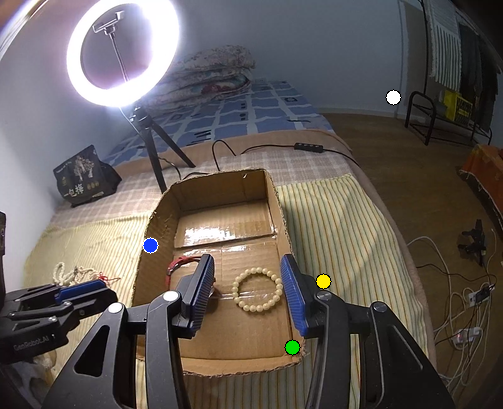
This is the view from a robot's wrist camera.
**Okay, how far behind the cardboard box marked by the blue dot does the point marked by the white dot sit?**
97.0 cm

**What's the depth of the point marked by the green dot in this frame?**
16.5 cm

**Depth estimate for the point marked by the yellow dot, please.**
21.4 cm

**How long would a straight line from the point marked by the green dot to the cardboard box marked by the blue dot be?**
21.5 cm

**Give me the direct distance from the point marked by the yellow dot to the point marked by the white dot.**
199.1 cm

